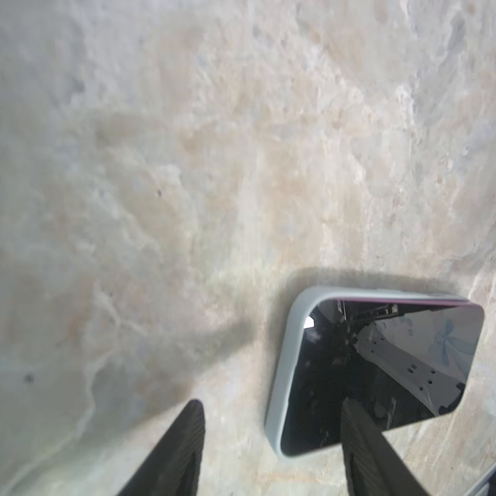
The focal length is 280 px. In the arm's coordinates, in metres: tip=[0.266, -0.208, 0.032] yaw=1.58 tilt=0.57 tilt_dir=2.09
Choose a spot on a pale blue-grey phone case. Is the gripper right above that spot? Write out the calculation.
Pale blue-grey phone case: pixel (280, 374)
Spot straight below the gripper: (242, 375)
Error right in the image: about 0.016 m
Error up in the image: about -0.003 m
Image right, in the arm's axes = (cos(yaw), sin(yaw)) = (cos(1.58), sin(1.58)) = (-0.009, 1.000)
Image up, in the arm's axes = (-sin(yaw), cos(yaw)) = (-1.000, -0.009)
Move = error right * image right + error up * image up = 0.016 * (-0.009, 1.000) + (-0.003) * (-1.000, -0.009) = (0.003, 0.016) m
Goal = tip + move = (0.266, -0.208) + (0.003, 0.016) = (0.269, -0.192) m
Length of the move = sqrt(0.003^2 + 0.016^2) = 0.016 m
Lined up (within 0.02 m)? 0.016 < 0.02, so yes
